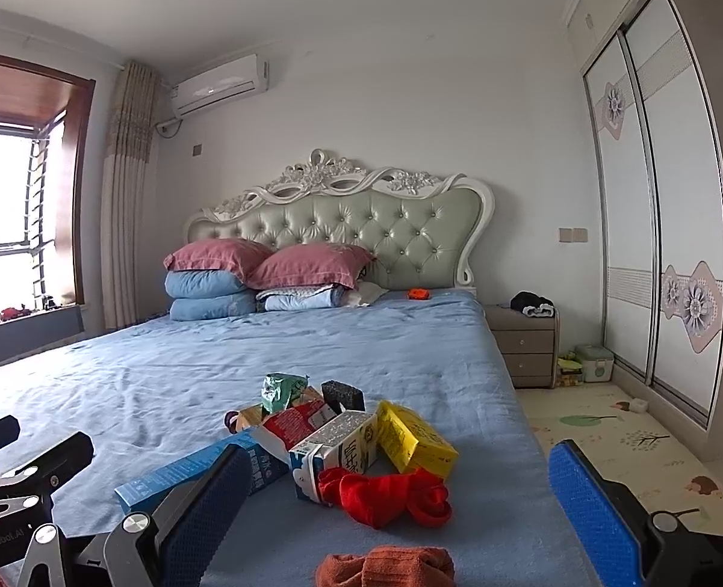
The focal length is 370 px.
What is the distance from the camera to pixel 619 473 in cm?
92.9

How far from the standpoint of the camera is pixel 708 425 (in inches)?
33.80

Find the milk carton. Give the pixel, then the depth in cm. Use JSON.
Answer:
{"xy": [335, 456], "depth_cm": 29.4}

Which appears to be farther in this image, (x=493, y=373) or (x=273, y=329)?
(x=273, y=329)

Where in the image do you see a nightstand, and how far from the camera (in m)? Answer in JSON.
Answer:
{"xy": [527, 335], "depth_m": 1.824}

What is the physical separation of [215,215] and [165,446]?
2.419 metres

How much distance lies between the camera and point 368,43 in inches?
89.41

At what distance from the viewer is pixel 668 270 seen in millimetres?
1283

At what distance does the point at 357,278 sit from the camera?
6.186ft

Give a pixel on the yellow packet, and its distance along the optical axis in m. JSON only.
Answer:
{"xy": [416, 438], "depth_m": 0.317}

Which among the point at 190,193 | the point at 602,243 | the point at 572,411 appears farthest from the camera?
the point at 190,193

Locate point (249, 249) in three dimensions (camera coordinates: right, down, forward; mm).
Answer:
(-651, -267, 2082)

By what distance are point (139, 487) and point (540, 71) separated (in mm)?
2806

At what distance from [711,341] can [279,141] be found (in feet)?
9.048

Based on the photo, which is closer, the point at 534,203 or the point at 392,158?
the point at 534,203

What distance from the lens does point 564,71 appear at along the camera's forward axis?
6.375 ft

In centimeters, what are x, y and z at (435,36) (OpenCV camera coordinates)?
(46.2, -187.5, 215.4)

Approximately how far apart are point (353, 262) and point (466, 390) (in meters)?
1.403

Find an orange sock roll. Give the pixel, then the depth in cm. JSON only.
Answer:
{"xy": [395, 582], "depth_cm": 16.1}

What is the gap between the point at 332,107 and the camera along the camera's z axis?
2.364 meters

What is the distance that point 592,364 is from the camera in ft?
6.022
